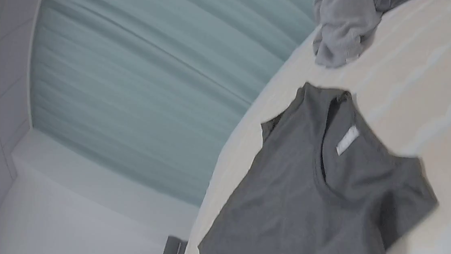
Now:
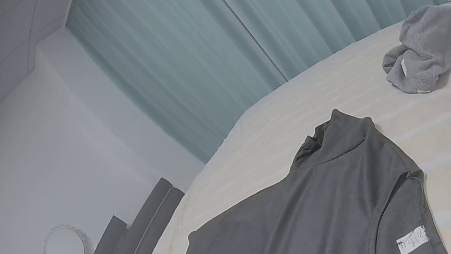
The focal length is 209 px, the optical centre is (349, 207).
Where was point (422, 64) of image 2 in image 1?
[338, 32]
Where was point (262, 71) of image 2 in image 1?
[226, 105]
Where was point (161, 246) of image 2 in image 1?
out of view
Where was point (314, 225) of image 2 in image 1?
[272, 230]
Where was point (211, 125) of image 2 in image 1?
[199, 172]
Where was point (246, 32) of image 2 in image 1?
[198, 74]
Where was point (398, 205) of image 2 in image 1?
[337, 178]
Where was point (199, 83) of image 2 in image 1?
[173, 137]
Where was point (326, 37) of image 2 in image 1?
[273, 51]
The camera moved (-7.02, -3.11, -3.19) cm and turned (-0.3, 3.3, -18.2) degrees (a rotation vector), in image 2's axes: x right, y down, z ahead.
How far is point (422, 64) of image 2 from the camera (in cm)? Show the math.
Same point in image 1: (338, 32)
Lens distortion: too large to triangulate
Depth ≈ 31.1 cm
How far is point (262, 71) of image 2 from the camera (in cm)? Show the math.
Same point in image 1: (226, 105)
Lens distortion: too large to triangulate
Depth ≈ 141.7 cm
